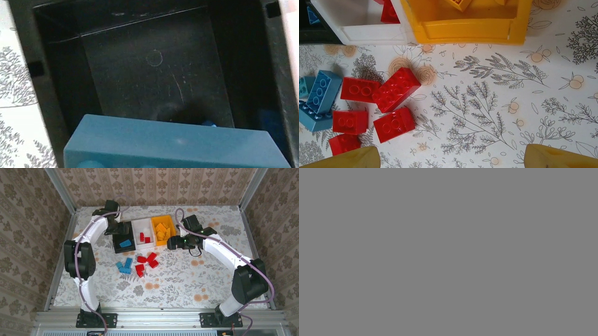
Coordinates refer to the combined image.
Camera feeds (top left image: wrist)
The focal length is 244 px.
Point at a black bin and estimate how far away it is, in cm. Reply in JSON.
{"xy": [151, 60], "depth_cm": 18.3}
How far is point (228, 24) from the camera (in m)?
0.155
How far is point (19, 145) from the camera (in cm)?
18.5
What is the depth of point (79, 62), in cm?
15.9
